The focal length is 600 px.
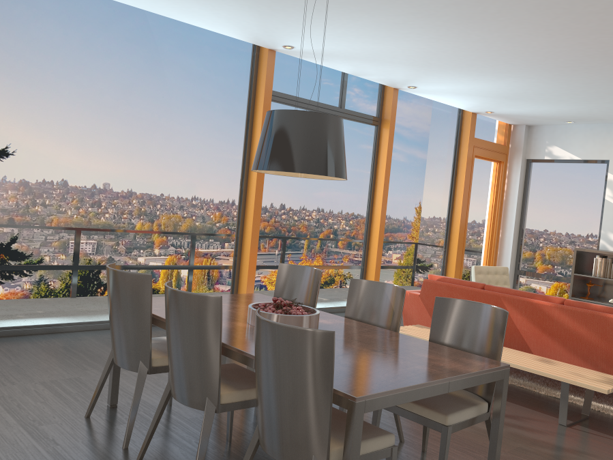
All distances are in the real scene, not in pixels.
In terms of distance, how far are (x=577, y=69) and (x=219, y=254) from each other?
173 inches

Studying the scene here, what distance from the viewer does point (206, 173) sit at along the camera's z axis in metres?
6.71

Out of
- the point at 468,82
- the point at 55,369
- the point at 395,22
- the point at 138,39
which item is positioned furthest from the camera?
the point at 468,82

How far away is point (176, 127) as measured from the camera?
21.0 feet

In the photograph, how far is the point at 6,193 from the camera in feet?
17.6

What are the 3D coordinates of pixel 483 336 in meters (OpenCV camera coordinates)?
(1.01, 0.60, 3.44)

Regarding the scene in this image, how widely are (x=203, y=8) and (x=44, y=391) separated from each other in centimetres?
358

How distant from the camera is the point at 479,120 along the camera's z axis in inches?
394

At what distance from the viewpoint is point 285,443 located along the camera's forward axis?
243cm

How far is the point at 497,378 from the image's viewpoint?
3.06 metres

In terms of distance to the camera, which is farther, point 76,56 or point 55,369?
point 76,56

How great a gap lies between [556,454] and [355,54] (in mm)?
4575

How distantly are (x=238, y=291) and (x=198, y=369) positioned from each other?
4.17m

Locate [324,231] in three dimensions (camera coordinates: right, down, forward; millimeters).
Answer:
(235, 22, 8005)

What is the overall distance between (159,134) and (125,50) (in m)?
0.88

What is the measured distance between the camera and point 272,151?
3.34m

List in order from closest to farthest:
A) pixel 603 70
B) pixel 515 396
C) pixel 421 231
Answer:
pixel 515 396 < pixel 603 70 < pixel 421 231

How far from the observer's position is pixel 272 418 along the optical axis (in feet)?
8.06

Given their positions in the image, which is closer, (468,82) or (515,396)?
(515,396)

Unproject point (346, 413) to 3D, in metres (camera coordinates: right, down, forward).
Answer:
(0.19, 0.86, 2.84)

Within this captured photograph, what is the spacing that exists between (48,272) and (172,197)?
147cm

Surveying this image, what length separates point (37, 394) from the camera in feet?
13.3
